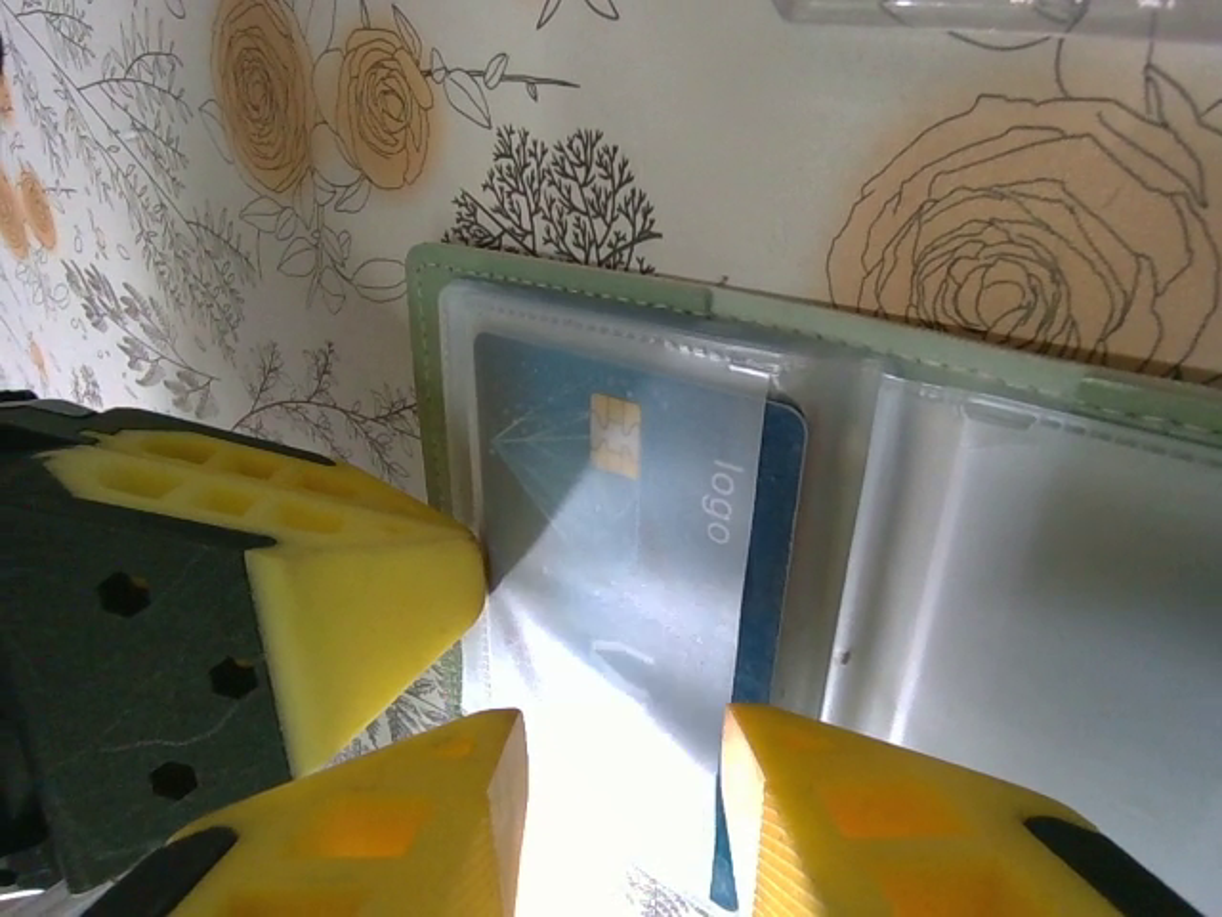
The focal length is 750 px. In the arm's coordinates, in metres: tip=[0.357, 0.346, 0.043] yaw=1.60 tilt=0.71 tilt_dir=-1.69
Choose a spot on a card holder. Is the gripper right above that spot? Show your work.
Card holder: pixel (993, 554)
Going straight down, the gripper lands at: (712, 669)
Error right in the image ≈ 0.034 m
Error up in the image ≈ 0.028 m
Image right, in the arm's axes = (cos(yaw), sin(yaw)) = (cos(1.60), sin(1.60)) = (-0.029, 1.000)
Image up, in the arm's axes = (-sin(yaw), cos(yaw)) = (-1.000, -0.029)
Move = error right × image right + error up × image up = 0.034 × (-0.029, 1.000) + 0.028 × (-1.000, -0.029) = (-0.029, 0.033) m
Goal = tip + move = (0.357, 0.346) + (-0.029, 0.033) = (0.328, 0.379) m
Length of the move = √((-0.029)² + 0.033²) = 0.044 m
Lined up (within 0.02 m)? 0.044 ≥ 0.02, so no
